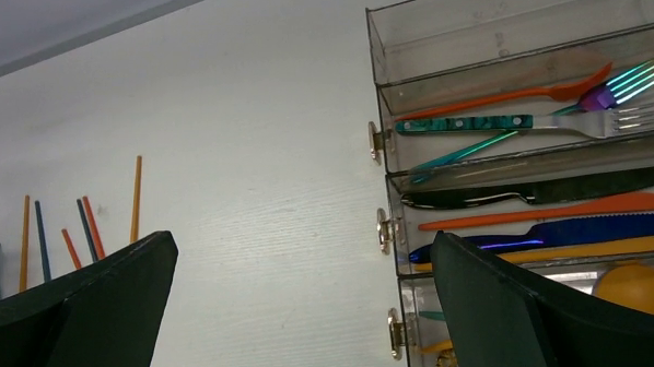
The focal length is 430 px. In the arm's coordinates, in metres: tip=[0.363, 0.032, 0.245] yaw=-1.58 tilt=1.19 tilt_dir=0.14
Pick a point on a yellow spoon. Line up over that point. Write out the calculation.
Yellow spoon: at (623, 282)
Where the gripper would land: (403, 285)
Error right in the image ≈ 0.155 m
Error up in the image ≈ -0.004 m
Image right, in the arm's axes = (cos(yaw), sin(yaw)) = (cos(-1.58), sin(-1.58)) = (-0.009, -1.000)
Image up, in the arm's axes = (-sin(yaw), cos(yaw)) = (1.000, -0.009)
Move = error right · image right + error up · image up = 0.155 · (-0.009, -1.000) + (-0.004) · (1.000, -0.009) = (-0.005, -0.155) m
New position = tip + move = (0.363, 0.032) + (-0.005, -0.155) = (0.358, -0.123) m
Length of the move = √((-0.005)² + (-0.155)²) = 0.155 m
Lined up already (within 0.02 m)? 0.155 ≥ 0.02, so no
